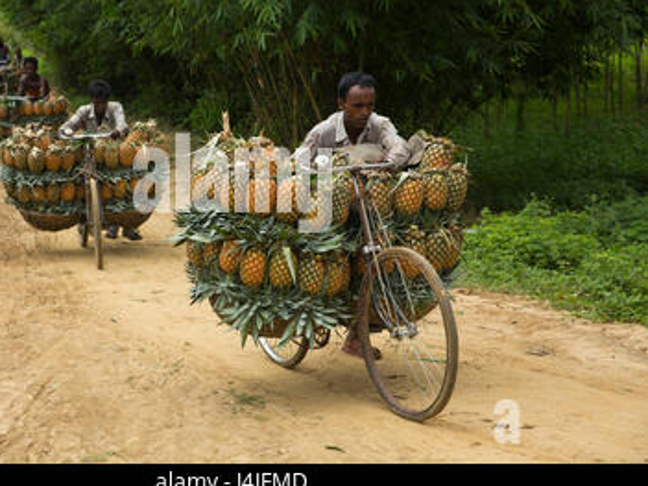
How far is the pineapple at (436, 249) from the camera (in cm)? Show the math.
Endpoints: (439, 231), (438, 271)
Actual size ≈ 21.5 cm
Size in the image = √((439 − 438)² + (271 − 231)²) = 40 px
Focal length ≈ 840 px
Distance from the camera = focal length × actual size ÷ size in the image = 840 × 21.5 ÷ 40 = 451.5 cm
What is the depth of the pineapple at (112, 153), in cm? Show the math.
Endpoints: (111, 141), (111, 169)
Actual size ≈ 27.7 cm
Size in the image = 169 − 141 = 28 px
Distance from the camera = focal length × actual size ÷ size in the image = 840 × 27.7 ÷ 28 = 831.0 cm
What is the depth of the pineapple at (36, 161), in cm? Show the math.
Endpoints: (36, 146), (36, 173)
Actual size ≈ 26.4 cm
Size in the image = 173 − 146 = 27 px
Distance from the camera = focal length × actual size ÷ size in the image = 840 × 26.4 ÷ 27 = 821.3 cm
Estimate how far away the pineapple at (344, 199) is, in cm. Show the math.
Endpoints: (343, 172), (343, 224)
Actual size ≈ 26.8 cm
Size in the image = 224 − 172 = 52 px
Distance from the camera = focal length × actual size ÷ size in the image = 840 × 26.8 ÷ 52 = 432.9 cm
